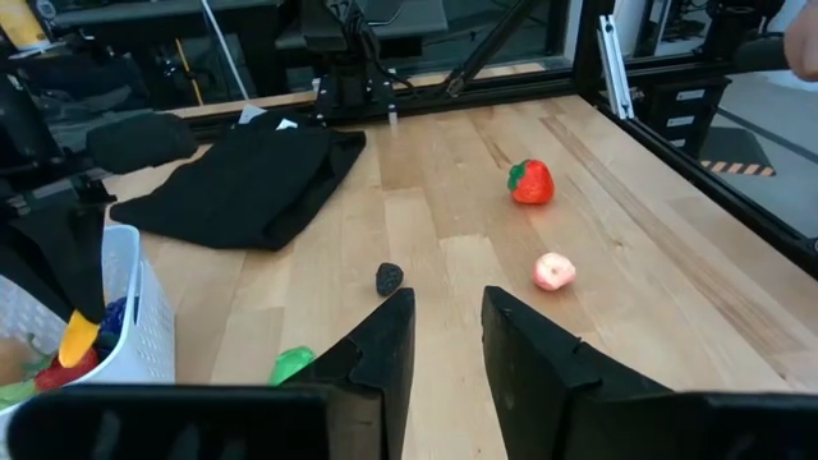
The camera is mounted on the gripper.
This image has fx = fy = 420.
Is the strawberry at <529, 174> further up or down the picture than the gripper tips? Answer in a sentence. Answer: The strawberry at <529, 174> is further up in the picture.
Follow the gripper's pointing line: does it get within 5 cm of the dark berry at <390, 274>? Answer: No.
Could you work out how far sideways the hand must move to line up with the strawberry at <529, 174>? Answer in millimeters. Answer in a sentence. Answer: Taken left-right from the claw, the strawberry at <529, 174> is located 104 mm to the right.
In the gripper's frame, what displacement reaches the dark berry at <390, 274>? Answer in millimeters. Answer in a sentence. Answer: The fingertips will meet the dark berry at <390, 274> after a gripper-frame move of 29 mm to the left, 92 mm down and 214 mm forward.
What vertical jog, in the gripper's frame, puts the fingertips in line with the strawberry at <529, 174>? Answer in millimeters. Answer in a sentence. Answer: For the arm to point straight at the strawberry at <529, 174>, its up/down shift in the gripper's frame is 29 mm down.
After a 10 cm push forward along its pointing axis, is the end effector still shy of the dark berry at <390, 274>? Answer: Yes.
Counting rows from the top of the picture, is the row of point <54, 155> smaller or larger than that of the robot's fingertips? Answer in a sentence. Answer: The row number is smaller for point <54, 155>.
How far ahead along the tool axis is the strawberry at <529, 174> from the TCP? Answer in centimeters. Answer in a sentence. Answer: In the gripper's forward direction, the gap from the tips to the strawberry at <529, 174> measures 30.9 cm.
